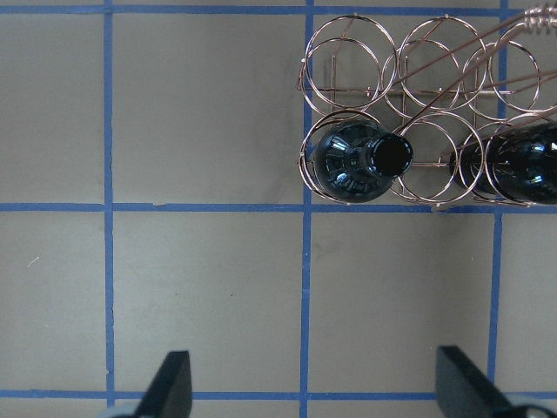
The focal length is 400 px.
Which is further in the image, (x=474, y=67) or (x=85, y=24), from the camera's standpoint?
(x=85, y=24)

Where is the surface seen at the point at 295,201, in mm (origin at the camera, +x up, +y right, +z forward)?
(6, 14, 497)

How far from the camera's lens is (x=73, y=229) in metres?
0.50

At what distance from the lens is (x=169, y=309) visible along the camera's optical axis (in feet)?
1.65

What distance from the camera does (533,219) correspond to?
500 mm

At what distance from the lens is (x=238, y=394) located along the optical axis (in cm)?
51.1

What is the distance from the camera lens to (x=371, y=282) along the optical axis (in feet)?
1.65

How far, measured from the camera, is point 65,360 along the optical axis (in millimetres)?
507

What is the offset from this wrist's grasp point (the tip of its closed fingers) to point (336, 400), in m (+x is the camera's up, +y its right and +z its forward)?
(-0.187, 0.056, 0.353)

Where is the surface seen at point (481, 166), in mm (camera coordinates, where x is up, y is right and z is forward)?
(38, 188, 381)

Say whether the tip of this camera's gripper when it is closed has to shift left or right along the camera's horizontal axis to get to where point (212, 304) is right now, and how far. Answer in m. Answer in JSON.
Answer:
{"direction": "left", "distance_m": 0.100}

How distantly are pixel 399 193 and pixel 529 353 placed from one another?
267 millimetres

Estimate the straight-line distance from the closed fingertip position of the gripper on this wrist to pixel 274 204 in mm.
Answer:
344

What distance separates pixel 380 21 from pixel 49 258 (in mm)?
501

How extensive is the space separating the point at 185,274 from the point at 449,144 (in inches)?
14.32

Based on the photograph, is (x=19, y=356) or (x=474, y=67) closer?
(x=474, y=67)

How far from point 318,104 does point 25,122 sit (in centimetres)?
35.9

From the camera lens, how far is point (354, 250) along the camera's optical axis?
1.644ft

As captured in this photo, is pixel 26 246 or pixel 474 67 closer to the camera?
pixel 474 67

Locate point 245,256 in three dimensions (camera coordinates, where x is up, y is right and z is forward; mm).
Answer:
(-62, -47, 501)

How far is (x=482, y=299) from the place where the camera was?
19.92 inches

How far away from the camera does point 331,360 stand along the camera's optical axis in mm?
509

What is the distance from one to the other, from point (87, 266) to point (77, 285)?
0.03 m

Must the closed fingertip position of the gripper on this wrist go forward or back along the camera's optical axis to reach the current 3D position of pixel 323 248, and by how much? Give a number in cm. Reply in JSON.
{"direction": "forward", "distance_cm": 34.1}

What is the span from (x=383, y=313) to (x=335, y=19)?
0.35 m
